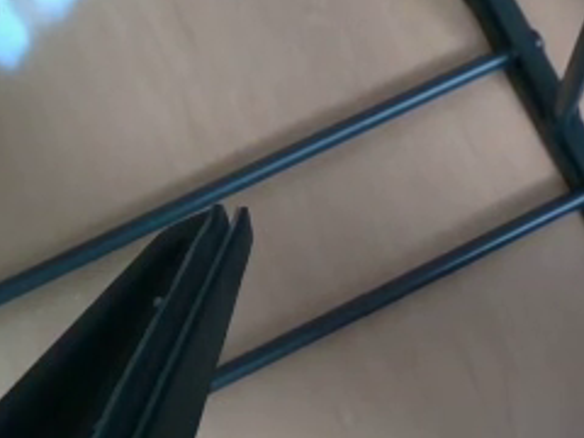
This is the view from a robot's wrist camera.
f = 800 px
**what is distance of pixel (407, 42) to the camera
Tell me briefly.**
Estimated at 32.9 inches.

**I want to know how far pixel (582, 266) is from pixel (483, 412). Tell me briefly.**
approx 6.8 inches

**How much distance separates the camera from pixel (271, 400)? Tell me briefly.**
Approximately 30.4 inches.

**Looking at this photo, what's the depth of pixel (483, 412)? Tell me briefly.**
Maybe 28.8 inches.

